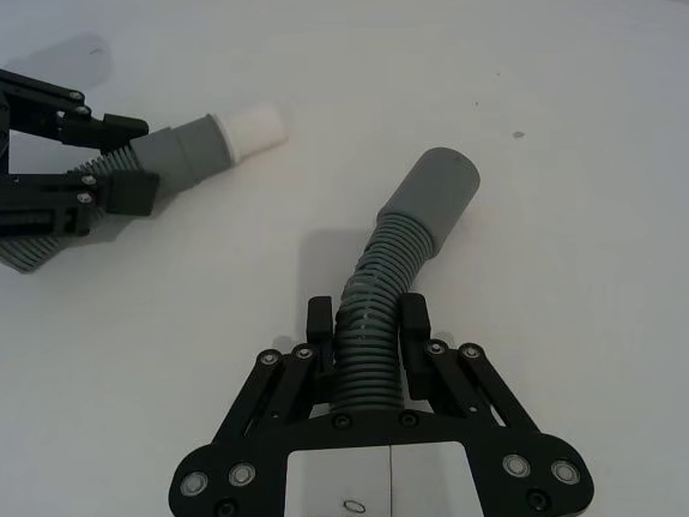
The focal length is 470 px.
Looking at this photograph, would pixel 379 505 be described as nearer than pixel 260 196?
Yes

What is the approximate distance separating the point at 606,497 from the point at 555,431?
21 mm

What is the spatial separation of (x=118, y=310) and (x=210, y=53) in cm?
14.3

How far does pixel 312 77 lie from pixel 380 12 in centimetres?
5.8

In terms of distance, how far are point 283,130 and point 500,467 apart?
15.7cm

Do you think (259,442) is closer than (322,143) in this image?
Yes

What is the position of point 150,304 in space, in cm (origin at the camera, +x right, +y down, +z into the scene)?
(-7.1, 1.7, 17.3)

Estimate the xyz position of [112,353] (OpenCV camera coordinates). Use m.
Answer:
(-0.082, 0.033, 0.165)

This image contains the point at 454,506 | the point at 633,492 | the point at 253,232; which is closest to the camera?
the point at 454,506

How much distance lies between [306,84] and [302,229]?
83 mm

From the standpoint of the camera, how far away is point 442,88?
0.217 meters

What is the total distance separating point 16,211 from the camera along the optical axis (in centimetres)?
14.2

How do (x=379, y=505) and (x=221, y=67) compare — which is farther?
(x=221, y=67)

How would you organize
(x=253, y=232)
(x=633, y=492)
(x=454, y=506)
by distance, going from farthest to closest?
(x=253, y=232), (x=633, y=492), (x=454, y=506)

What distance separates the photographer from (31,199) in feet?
0.473

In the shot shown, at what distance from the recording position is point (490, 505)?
9.4 centimetres

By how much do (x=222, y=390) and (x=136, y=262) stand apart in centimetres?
6.5

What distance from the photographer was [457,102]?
212mm

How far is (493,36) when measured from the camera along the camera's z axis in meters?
0.232

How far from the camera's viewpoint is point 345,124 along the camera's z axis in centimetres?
21.0

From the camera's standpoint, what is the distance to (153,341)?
0.166 metres

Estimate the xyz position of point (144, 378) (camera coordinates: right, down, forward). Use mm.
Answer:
(-68, 41, 160)

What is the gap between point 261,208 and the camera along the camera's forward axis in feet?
0.626
